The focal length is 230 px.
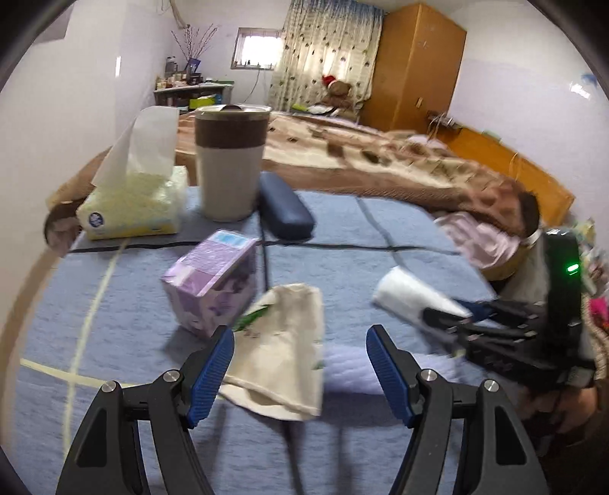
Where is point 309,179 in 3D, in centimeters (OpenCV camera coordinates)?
(1.8, -20.0, 51.1)

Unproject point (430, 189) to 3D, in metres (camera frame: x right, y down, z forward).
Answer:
(0.343, -0.209, 0.534)

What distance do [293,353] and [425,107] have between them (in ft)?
7.337

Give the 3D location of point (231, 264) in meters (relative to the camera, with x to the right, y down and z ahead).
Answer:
(-0.046, -0.002, 0.147)

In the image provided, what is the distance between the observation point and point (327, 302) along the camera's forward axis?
20.3 centimetres

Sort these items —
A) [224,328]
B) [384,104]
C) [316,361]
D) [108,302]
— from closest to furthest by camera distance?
[224,328] → [316,361] → [108,302] → [384,104]

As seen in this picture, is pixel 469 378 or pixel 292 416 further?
pixel 469 378

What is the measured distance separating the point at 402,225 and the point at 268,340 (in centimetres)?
28.3

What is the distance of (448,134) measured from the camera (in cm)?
141.4

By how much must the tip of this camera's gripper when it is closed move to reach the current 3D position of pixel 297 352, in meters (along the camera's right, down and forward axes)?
(-0.003, 0.018, 0.007)

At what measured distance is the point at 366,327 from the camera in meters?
0.190

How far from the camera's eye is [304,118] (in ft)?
4.244

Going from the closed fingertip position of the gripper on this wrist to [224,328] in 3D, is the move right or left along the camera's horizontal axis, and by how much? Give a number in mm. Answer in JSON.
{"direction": "left", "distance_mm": 37}

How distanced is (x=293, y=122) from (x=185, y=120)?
0.529m

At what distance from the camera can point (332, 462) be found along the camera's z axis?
10.7 cm

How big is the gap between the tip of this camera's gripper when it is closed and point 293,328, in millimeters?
17

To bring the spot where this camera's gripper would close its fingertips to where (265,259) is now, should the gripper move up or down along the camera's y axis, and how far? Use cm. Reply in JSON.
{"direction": "up", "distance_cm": 4.3}

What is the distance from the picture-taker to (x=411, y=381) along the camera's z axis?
7.1 centimetres

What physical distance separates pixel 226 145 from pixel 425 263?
27.2cm

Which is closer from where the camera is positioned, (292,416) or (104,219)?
(292,416)

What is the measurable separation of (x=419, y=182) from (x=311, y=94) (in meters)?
1.969

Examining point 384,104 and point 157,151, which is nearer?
point 157,151

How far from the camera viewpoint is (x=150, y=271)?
189 millimetres

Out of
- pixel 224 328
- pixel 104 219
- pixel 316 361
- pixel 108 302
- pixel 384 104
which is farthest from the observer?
pixel 384 104

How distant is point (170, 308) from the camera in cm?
16.7

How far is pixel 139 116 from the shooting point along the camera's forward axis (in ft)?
0.494

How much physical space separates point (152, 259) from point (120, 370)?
0.118 metres
